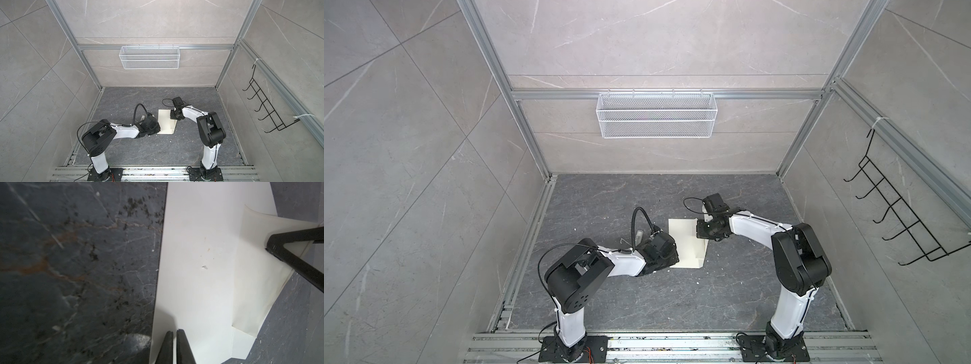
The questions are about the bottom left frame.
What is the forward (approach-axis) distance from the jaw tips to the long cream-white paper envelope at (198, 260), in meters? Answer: Around 0.036 m to go.
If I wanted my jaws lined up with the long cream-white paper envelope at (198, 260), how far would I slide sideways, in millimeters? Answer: Best guess: 22 mm right.
